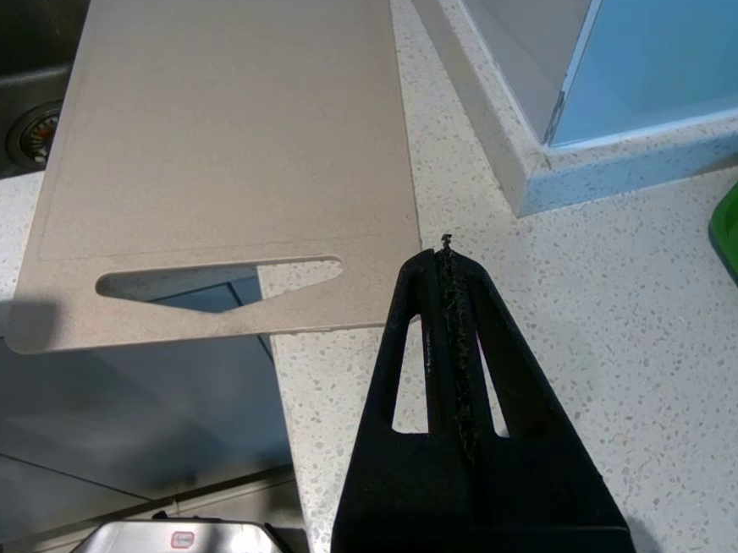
more distant: the cutting board at (227, 125) or the spot at (554, 13) = the cutting board at (227, 125)
more distant: the spot at (642, 505) or the spot at (685, 269) = the spot at (685, 269)
the cutting board at (227, 125) ↔ the spot at (587, 281) distance = 10.4 inches
the spot at (642, 505)–the spot at (718, 313) distance = 4.9 inches
the spot at (630, 236) distance to camera = 13.3 inches
